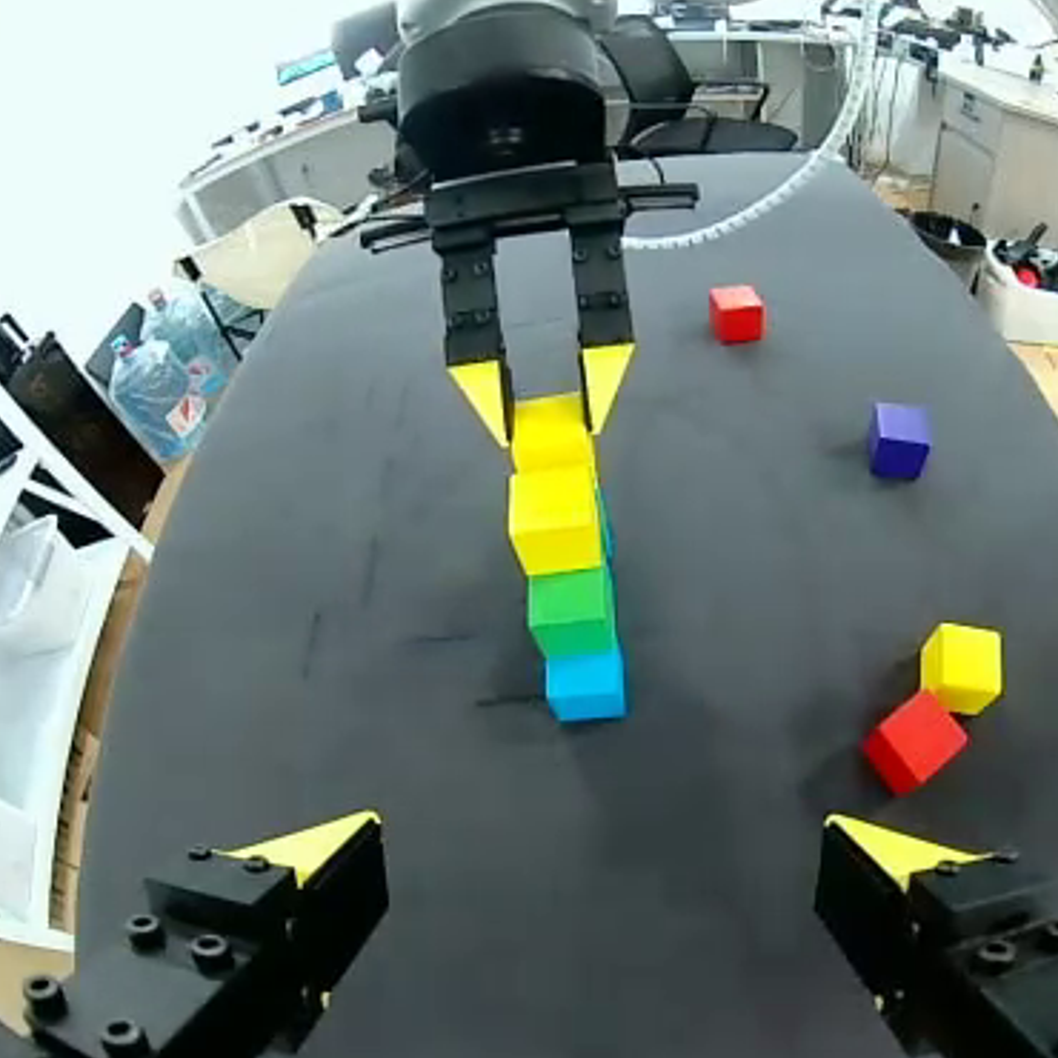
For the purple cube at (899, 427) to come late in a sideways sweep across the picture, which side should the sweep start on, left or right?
Left
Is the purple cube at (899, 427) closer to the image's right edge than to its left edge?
Yes
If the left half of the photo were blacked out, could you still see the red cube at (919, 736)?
Yes
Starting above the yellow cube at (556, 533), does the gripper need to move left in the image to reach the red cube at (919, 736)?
No
